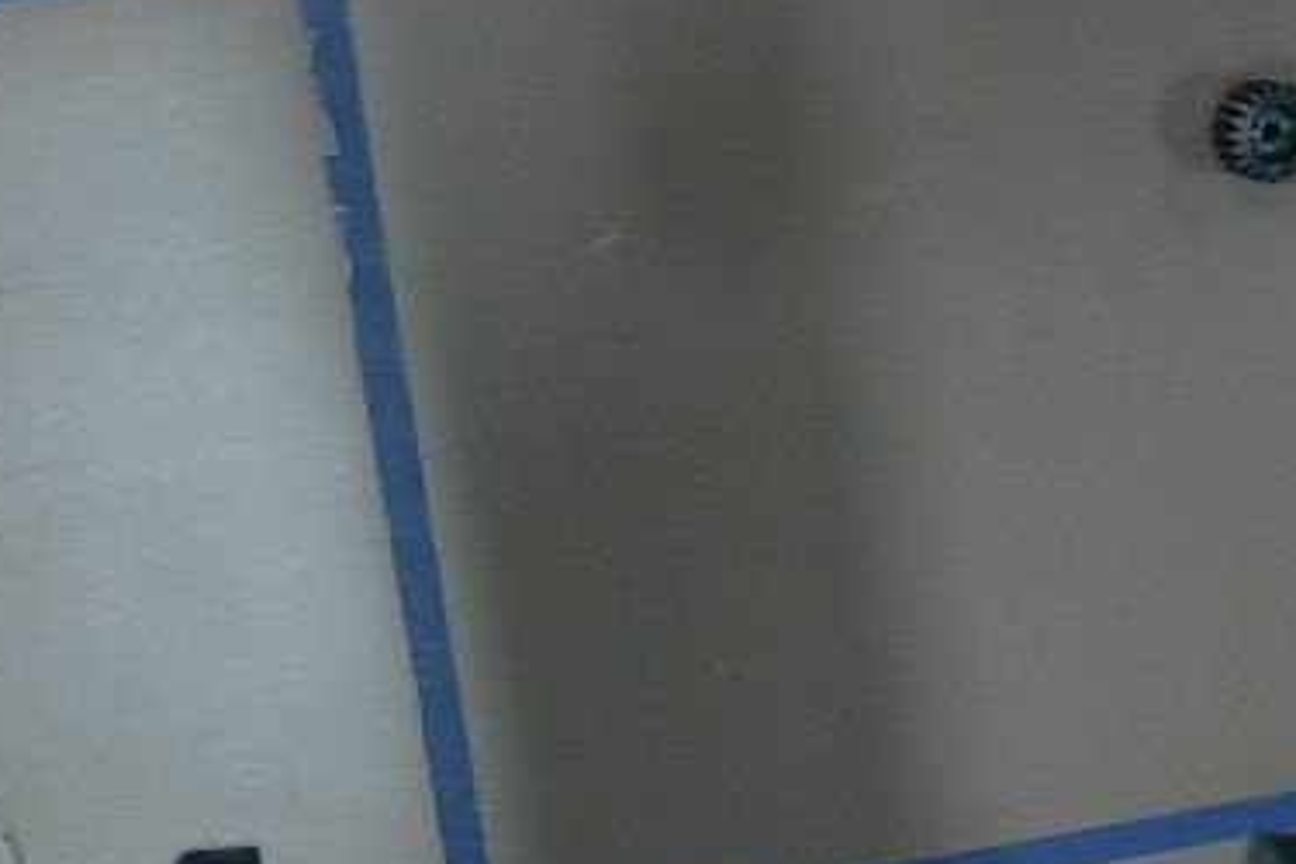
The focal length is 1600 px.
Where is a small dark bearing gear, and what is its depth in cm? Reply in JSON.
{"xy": [1270, 129], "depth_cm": 35.0}
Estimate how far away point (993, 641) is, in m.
0.377
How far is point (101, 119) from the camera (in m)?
0.340
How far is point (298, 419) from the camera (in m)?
0.356
